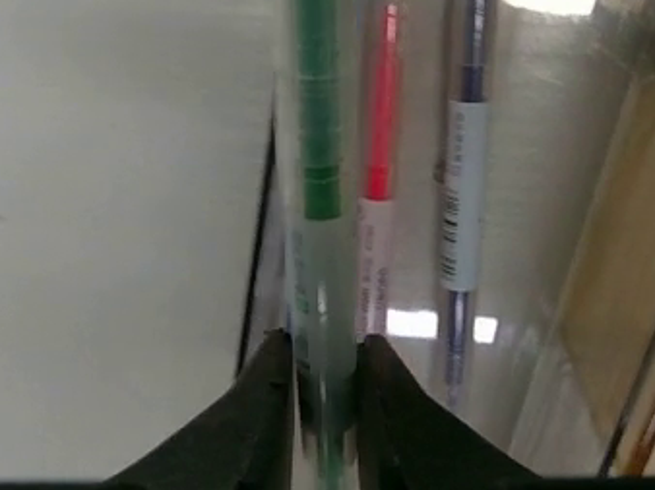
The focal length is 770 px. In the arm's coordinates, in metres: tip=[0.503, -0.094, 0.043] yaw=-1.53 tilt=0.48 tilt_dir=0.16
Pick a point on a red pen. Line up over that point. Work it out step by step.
Red pen: at (380, 130)
Where the gripper would land: (325, 346)
Gap right in the picture ≈ 0.010 m
Gap up in the picture ≈ 0.031 m
Picture right, in the arm's axes = (cos(yaw), sin(yaw)) = (cos(-1.53), sin(-1.53)) = (0.041, -0.999)
Picture up, in the arm's axes = (-sin(yaw), cos(yaw)) = (0.999, 0.041)
Move = gap right * picture right + gap up * picture up = 0.010 * (0.041, -0.999) + 0.031 * (0.999, 0.041) = (0.031, -0.009) m
New position = tip + move = (0.503, -0.094) + (0.031, -0.009) = (0.534, -0.103) m
Length of the move = sqrt(0.031^2 + (-0.009)^2) = 0.032 m
Lined up already (within 0.02 m)? 0.032 >= 0.02, so no
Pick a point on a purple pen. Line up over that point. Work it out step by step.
Purple pen: at (467, 111)
Where the gripper would land: (325, 346)
Gap right in the picture ≈ 0.031 m
Gap up in the picture ≈ 0.036 m
Picture right, in the arm's axes = (cos(yaw), sin(yaw)) = (cos(-1.53), sin(-1.53)) = (0.041, -0.999)
Picture up, in the arm's axes = (-sin(yaw), cos(yaw)) = (0.999, 0.041)
Move = gap right * picture right + gap up * picture up = 0.031 * (0.041, -0.999) + 0.036 * (0.999, 0.041) = (0.037, -0.029) m
New position = tip + move = (0.503, -0.094) + (0.037, -0.029) = (0.540, -0.123) m
Length of the move = sqrt(0.037^2 + (-0.029)^2) = 0.047 m
Lined up already (within 0.02 m)? 0.047 >= 0.02, so no
